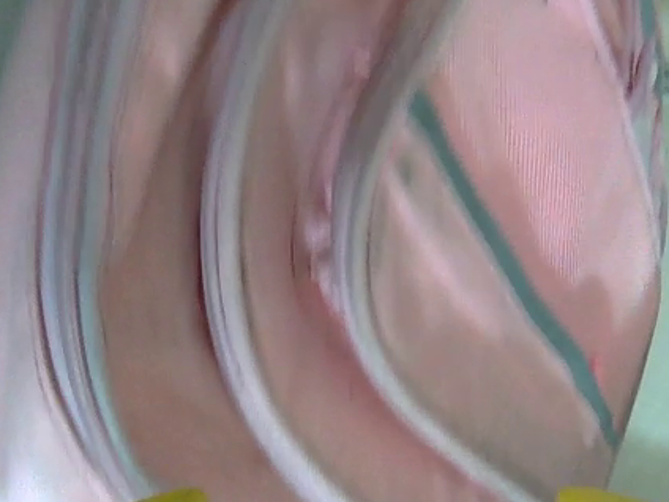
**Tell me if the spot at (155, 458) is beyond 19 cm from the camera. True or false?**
False

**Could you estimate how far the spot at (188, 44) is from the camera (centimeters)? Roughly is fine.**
It's 14 cm away.

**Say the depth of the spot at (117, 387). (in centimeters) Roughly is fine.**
I'd say 13 cm.

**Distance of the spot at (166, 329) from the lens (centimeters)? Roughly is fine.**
Approximately 14 cm.

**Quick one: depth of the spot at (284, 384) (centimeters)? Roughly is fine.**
It's about 15 cm away.

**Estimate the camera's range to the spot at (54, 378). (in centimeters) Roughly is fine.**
The spot at (54, 378) sits about 13 cm away.

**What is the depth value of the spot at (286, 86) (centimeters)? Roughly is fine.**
I'd say 15 cm.

